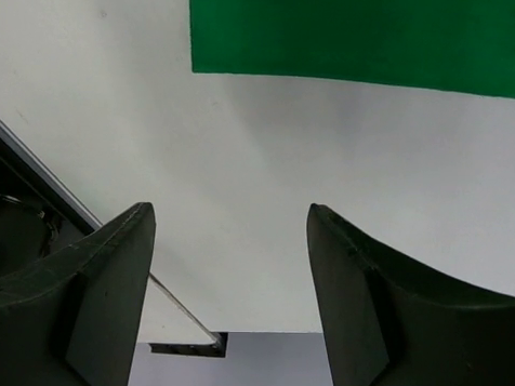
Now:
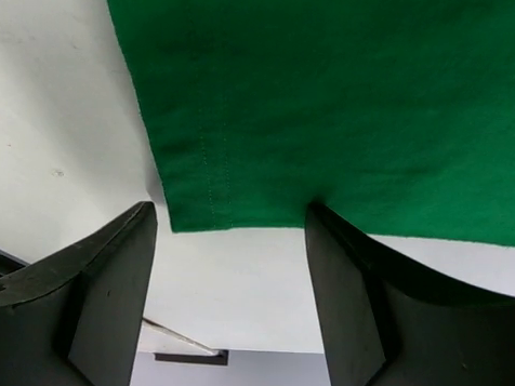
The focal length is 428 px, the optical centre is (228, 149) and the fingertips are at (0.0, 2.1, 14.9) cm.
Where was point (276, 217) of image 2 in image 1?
[289, 61]
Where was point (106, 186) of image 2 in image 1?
[141, 32]
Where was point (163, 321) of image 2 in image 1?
[168, 284]
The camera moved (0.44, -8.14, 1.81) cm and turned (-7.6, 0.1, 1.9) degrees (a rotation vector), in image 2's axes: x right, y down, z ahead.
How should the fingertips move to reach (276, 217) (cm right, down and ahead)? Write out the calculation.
Match in image 1: (289, 61)
Lens distortion: small
Corrected for the turn = (289, 61) rotated by (7.6, -0.1, -1.9) degrees = (286, -2)
Shift in y = -2 - 217 = -219 px
Pixels from centre = -2 - 149 = -151 px
Depth = (focal length × move down - pixels from centre × move ahead) / shift = (428 × (-8.14) - (-151) × 1.81) / (-219) = (-3483.92 - (-273.31)) / (-219) = -3210.61 / (-219) = 14.7 cm
Right of the camera = (x - centre x) × depth / focal length = (276 - 228) × 14.7 / 428 = 1.6 cm
Down from the camera = (y - centre y) × depth / focal length = (217 - 149) × 14.7 / 428 = 2.3 cm
Offset = (right, down, depth) - fingertips = (1.6, 2.3, 14.7) - (0.0, 2.1, 14.9) = (1.6, 0.2, -0.2) cm
Between the fingers? yes
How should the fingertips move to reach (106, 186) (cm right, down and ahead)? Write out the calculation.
Match in image 1: (141, 32)
Lens distortion: small
Corrected for the turn = (141, 32) rotated by (7.6, -0.1, -1.9) degrees = (131, -29)
Shift in y = -29 - 186 = -215 px
Pixels from centre = -29 - 149 = -178 px
Depth = (focal length × move down - pixels from centre × move ahead) / shift = (428 × (-8.14) - (-178) × 1.81) / (-215) = (-3483.92 - (-322.18)) / (-215) = -3161.74 / (-215) = 14.7 cm
Right of the camera = (x - centre x) × depth / focal length = (106 - 228) × 14.7 / 428 = -4.2 cm
Down from the camera = (y - centre y) × depth / focal length = (186 - 149) × 14.7 / 428 = 1.3 cm
Offset = (right, down, depth) - fingertips = (-4.2, 1.3, 14.7) - (0.0, 2.1, 14.9) = (-4.2, -0.8, -0.2) cm
Between the fingers? maybe
